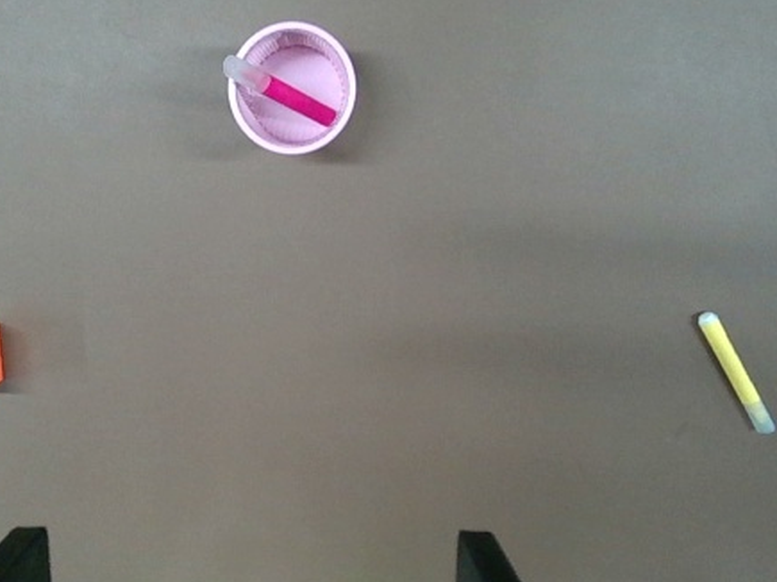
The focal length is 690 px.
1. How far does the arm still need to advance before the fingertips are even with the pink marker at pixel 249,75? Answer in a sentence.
In the pointing direction, the distance still to close between the jaws and the pink marker at pixel 249,75 is 33.1 centimeters.
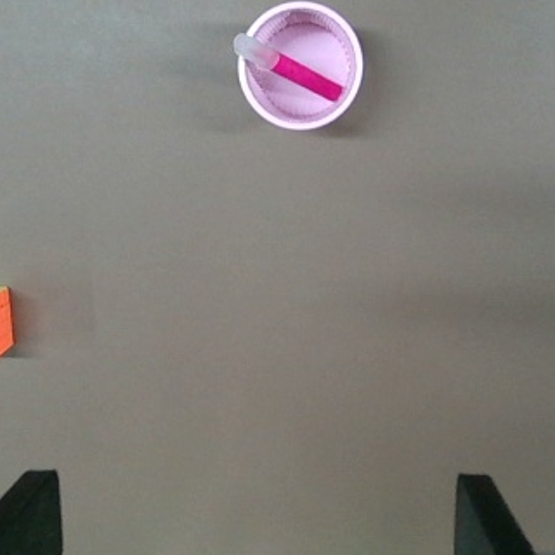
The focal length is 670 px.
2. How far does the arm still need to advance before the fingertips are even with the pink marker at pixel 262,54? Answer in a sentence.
In the pointing direction, the distance still to close between the jaws and the pink marker at pixel 262,54 is 32.9 centimeters.
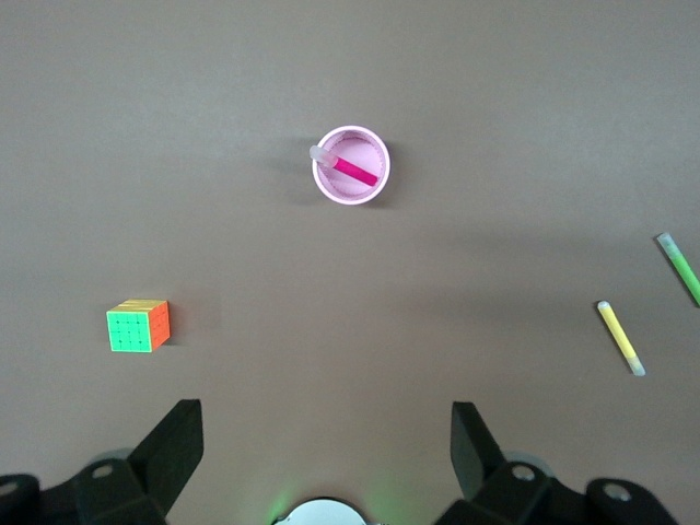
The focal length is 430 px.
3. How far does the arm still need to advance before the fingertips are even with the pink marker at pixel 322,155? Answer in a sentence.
In the pointing direction, the distance still to close between the jaws and the pink marker at pixel 322,155 is 32.8 centimeters.
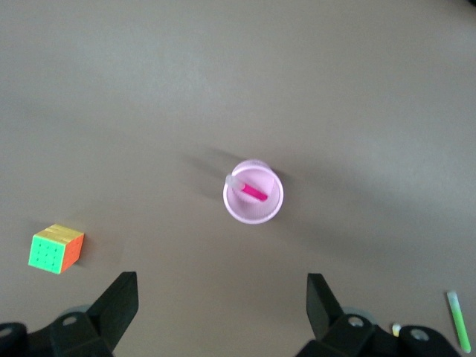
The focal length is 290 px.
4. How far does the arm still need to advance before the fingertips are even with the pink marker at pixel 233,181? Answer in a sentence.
In the pointing direction, the distance still to close between the jaws and the pink marker at pixel 233,181 is 25.6 centimeters.
